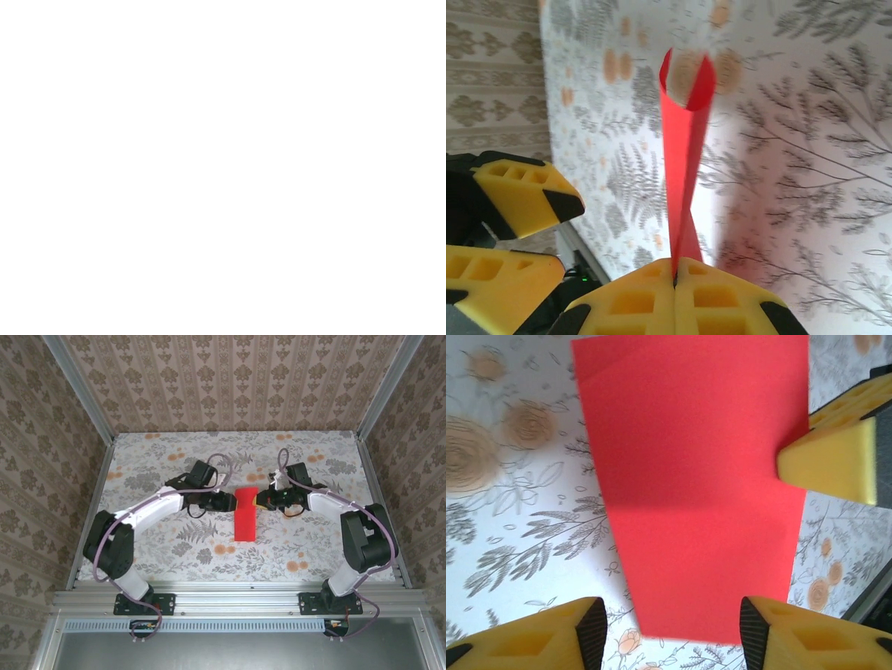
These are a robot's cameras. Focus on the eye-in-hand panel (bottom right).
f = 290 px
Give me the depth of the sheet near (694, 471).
Somewhere near 14cm.

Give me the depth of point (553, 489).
Somewhere near 18cm.

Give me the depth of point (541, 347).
Somewhere near 18cm.

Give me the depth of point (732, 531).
Somewhere near 15cm.

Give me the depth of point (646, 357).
Somewhere near 12cm.

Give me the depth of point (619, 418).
Somewhere near 13cm.

